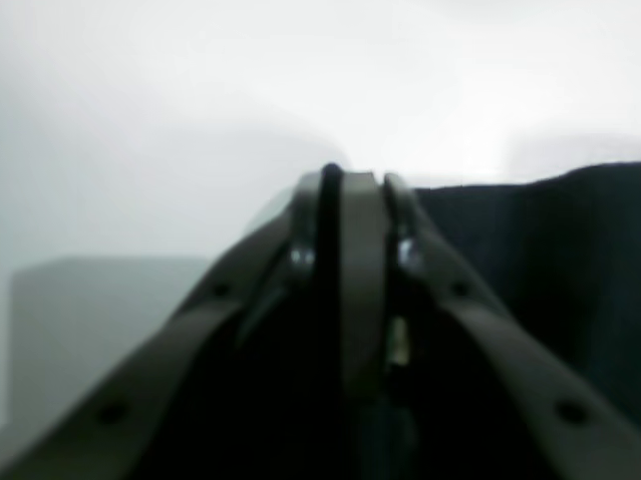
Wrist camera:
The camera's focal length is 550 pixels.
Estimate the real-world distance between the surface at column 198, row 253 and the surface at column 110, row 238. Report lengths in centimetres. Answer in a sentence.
In the real scene, the surface at column 198, row 253 and the surface at column 110, row 238 are separated by 2.1 centimetres, point to point.
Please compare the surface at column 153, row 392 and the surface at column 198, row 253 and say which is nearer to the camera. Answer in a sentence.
Between the surface at column 153, row 392 and the surface at column 198, row 253, the lens is nearest to the surface at column 153, row 392.
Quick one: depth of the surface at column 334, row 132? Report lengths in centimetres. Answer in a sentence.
The surface at column 334, row 132 lies at roughly 12.3 centimetres from the camera.
